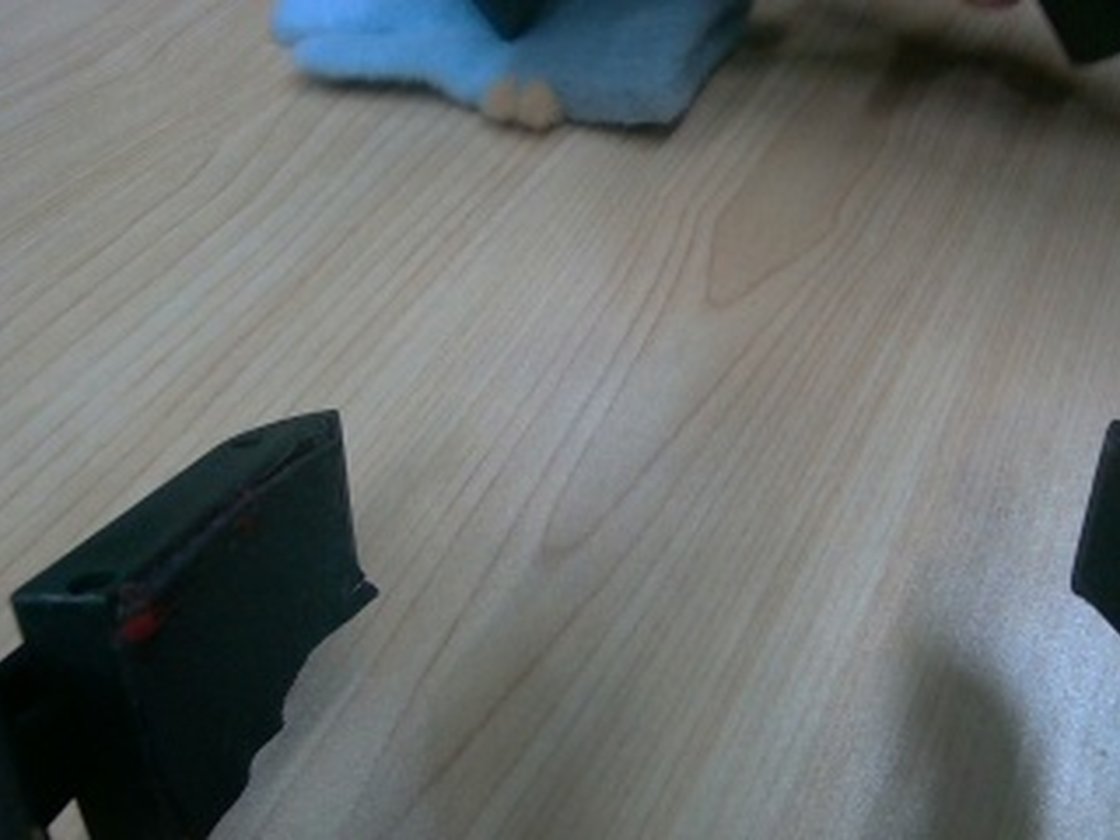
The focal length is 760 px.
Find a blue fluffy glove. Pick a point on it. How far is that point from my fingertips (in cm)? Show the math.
Where the fingertips would meet: at (708, 470), depth ≈ 11.4 cm
Blue fluffy glove: at (610, 64), depth ≈ 16.8 cm
Forward = object depth − fingertip depth = 16.8 − 11.4 = 5.4 cm
Right of the fingertips ≈ -1.7 cm
Down from the fingertips ≈ -8.7 cm
Distance = √(forward² + right² + down²) = √(5.4² + (-1.7)² + (-8.7)²) = 10.4 cm
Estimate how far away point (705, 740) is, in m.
0.105
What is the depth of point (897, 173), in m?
0.168
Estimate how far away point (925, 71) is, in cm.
18.8
